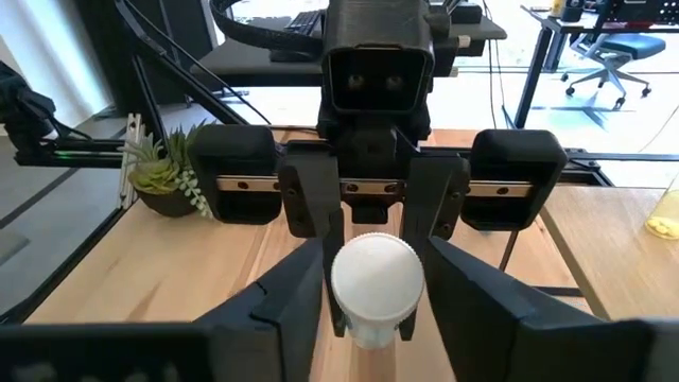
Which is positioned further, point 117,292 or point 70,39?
point 70,39

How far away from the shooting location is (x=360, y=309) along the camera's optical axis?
0.091m

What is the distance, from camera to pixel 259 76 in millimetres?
871

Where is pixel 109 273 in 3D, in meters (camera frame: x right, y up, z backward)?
(-0.296, -0.103, -0.425)

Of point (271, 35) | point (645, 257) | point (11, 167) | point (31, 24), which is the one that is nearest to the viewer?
point (271, 35)

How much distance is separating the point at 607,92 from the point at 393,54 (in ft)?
12.415

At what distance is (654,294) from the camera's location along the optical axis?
216 millimetres

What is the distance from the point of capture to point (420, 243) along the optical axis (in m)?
0.157

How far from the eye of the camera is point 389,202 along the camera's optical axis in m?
0.195

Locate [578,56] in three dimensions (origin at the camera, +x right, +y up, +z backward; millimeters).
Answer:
(2096, 1210, -3070)

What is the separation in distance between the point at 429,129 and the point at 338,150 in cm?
5.3

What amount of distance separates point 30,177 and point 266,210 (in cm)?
267.0

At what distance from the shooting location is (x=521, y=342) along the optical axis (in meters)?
0.058

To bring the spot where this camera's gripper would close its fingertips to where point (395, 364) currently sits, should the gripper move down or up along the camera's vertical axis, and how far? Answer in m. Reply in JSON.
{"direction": "down", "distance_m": 0.148}

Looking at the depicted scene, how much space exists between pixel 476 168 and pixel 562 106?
3247 mm

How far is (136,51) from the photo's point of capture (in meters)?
0.484

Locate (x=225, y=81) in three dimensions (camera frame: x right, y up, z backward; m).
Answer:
(-0.310, 0.281, -0.877)

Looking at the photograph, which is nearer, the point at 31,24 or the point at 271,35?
the point at 271,35

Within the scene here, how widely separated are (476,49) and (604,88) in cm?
307.5

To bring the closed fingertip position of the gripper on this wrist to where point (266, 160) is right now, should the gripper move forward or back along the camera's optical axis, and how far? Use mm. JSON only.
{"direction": "forward", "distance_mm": 64}

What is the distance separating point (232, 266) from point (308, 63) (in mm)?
622

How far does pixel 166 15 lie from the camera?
2558 millimetres

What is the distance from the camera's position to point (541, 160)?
17.3 cm

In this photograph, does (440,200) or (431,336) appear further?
(431,336)

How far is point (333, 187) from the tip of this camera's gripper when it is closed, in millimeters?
62

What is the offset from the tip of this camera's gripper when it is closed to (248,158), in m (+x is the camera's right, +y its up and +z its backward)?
(-0.059, 0.035, -0.062)

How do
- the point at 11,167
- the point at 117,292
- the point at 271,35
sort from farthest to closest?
the point at 11,167 → the point at 117,292 → the point at 271,35
